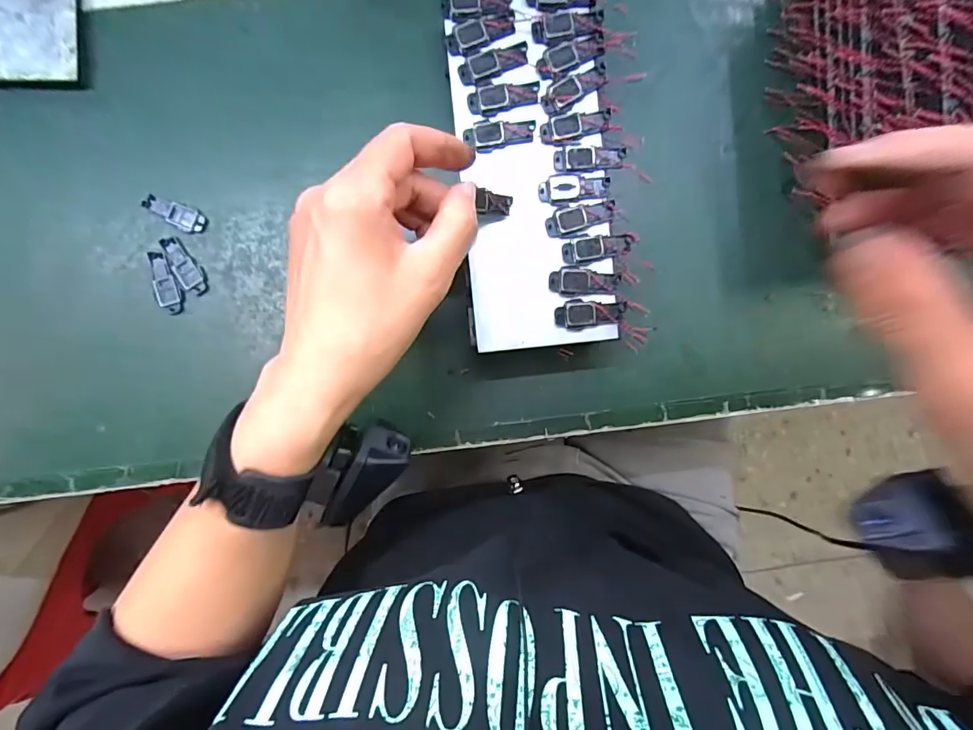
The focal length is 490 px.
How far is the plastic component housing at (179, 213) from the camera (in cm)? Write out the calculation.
Edge pixels: (140, 203), (207, 227)
Physical span ≈ 4.4 cm
Span in the image = √((207 − 140)² + (227 − 203)²) = 71 px
Distance = focal length × physical span ÷ span in the image = 490 × 4.4 ÷ 71 = 30.4 cm
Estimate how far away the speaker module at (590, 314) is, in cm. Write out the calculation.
Edge pixels: (554, 312), (625, 312)
Physical span ≈ 4.0 cm
Span in the image = 625 − 554 = 71 px
Distance = focal length × physical span ÷ span in the image = 490 × 4.0 ÷ 71 = 27.6 cm
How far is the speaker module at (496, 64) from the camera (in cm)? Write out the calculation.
Edge pixels: (459, 76), (527, 49)
Physical span ≈ 4.0 cm
Span in the image = √((527 − 459)² + (76 − 49)²) = 73 px
Distance = focal length × physical span ÷ span in the image = 490 × 4.0 ÷ 73 = 26.8 cm
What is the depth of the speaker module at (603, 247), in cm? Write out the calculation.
Edge pixels: (561, 253), (636, 241)
Physical span ≈ 4.2 cm
Span in the image = √((636 − 561)² + (253 − 241)²) = 76 px
Distance = focal length × physical span ÷ span in the image = 490 × 4.2 ÷ 76 = 27.1 cm
